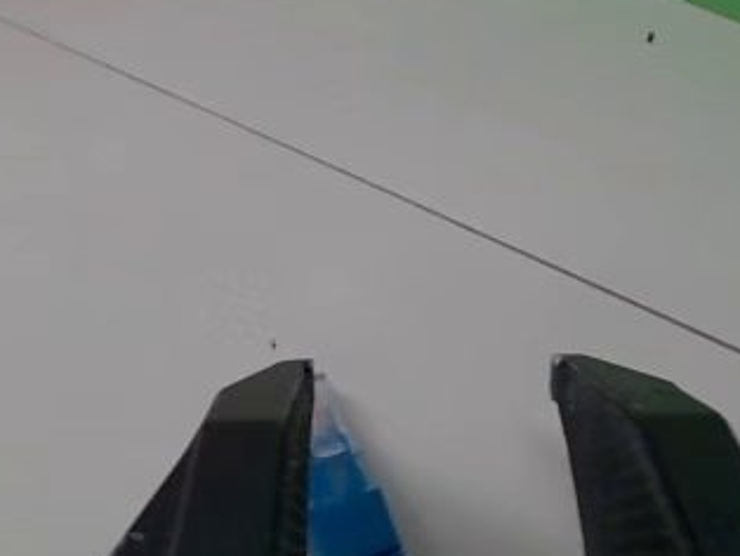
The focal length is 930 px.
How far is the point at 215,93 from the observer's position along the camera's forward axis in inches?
7.20

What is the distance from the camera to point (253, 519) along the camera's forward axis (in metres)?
0.07

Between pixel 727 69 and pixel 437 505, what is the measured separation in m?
0.12

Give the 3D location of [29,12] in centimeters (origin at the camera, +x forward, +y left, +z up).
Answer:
(20.1, 7.4, 5.8)

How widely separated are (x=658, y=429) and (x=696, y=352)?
0.07 metres

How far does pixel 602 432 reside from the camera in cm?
8.3

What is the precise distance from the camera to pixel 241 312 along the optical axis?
0.478 feet

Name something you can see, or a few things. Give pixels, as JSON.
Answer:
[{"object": "blue Ethernet cable", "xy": [366, 552]}]

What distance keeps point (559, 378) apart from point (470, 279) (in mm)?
53

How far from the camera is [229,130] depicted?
0.18 metres

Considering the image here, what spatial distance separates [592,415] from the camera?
87 mm

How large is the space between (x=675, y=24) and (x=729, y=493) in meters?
0.15

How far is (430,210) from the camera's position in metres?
0.16

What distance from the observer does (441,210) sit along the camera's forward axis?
16.1 centimetres

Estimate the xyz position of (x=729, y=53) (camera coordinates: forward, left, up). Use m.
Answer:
(0.195, -0.074, 0.046)
